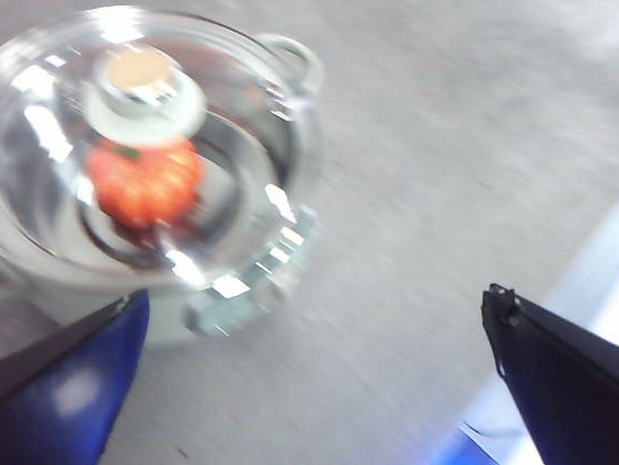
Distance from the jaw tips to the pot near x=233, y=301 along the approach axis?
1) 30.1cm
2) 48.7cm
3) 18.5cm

3

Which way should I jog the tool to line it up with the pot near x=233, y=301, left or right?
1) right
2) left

2

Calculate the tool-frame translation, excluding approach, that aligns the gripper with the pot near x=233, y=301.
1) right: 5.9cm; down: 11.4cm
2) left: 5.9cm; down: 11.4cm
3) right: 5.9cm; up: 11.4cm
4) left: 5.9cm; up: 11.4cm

2

